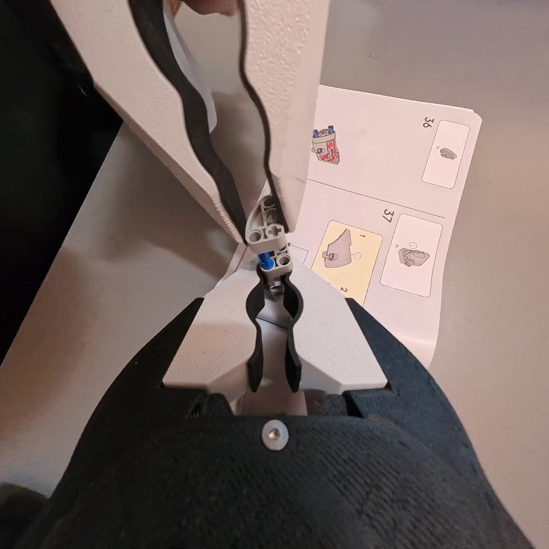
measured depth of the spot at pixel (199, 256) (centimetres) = 16
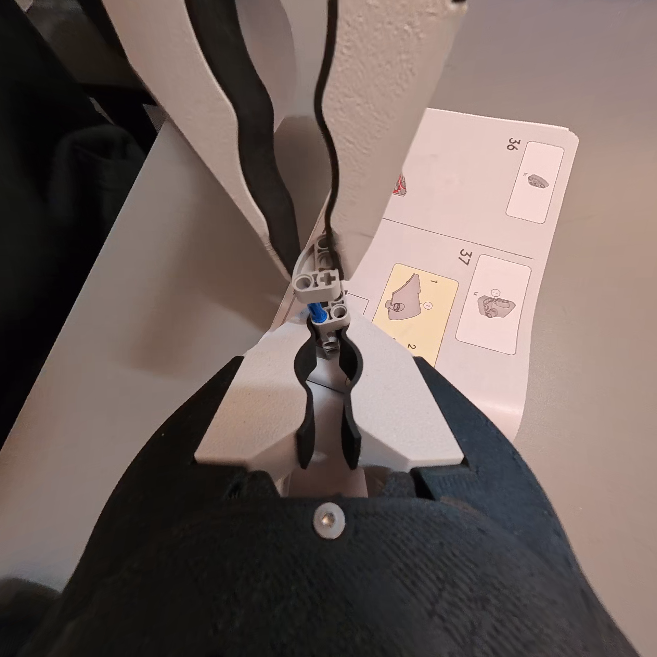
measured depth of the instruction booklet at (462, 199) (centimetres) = 16
